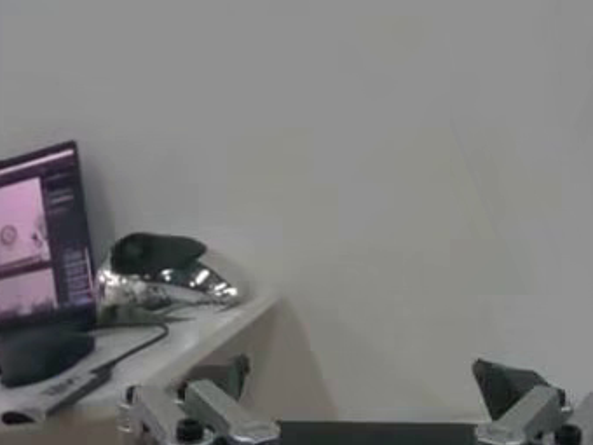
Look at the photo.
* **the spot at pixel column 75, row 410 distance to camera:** 442 millimeters.
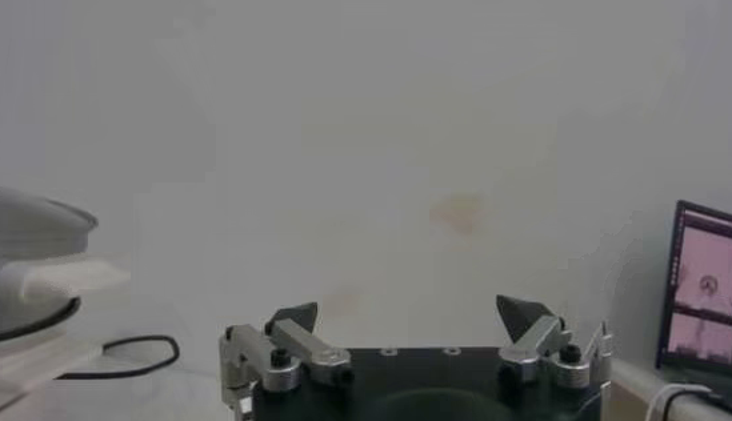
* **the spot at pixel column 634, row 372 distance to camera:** 602 millimeters.
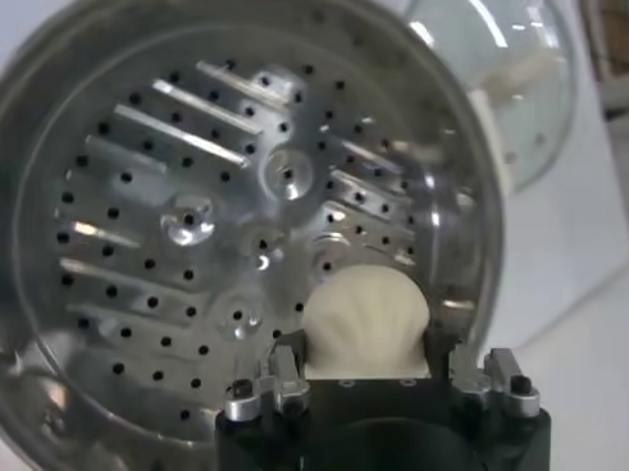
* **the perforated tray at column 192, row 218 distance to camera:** 275 millimeters.
